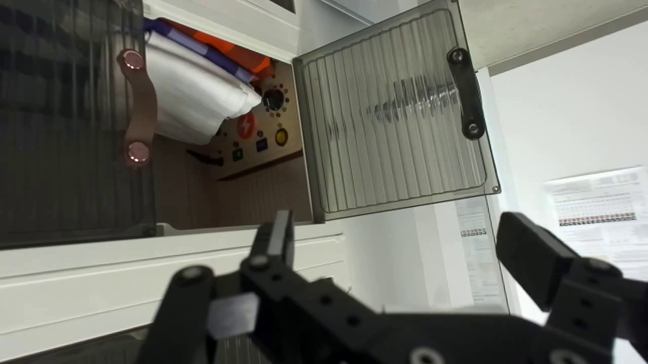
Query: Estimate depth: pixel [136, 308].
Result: 10.3 inches
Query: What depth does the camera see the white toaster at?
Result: no white toaster visible
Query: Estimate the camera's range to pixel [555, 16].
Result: 95.6 inches
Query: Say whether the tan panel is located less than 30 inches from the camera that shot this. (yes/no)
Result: yes
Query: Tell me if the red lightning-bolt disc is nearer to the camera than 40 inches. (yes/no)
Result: yes
